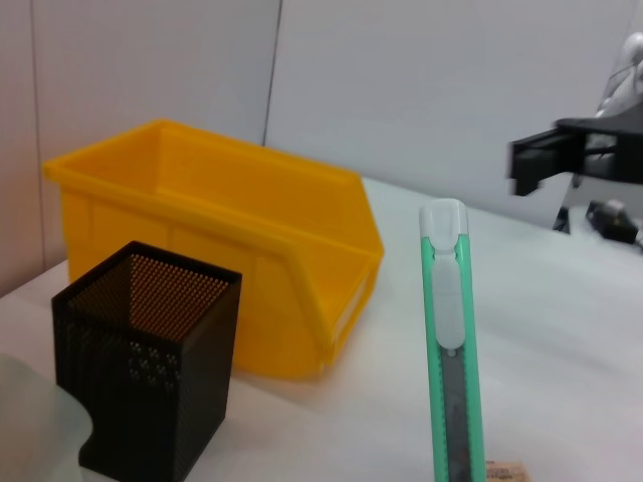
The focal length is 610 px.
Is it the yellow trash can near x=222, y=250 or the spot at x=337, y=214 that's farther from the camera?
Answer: The spot at x=337, y=214.
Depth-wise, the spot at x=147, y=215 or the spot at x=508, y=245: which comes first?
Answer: The spot at x=147, y=215.
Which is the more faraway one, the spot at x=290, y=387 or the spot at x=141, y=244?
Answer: The spot at x=290, y=387.
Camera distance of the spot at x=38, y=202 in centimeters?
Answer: 49.2 centimetres.
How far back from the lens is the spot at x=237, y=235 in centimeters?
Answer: 37.7 centimetres.
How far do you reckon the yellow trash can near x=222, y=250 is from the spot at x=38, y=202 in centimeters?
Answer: 19.4 centimetres.
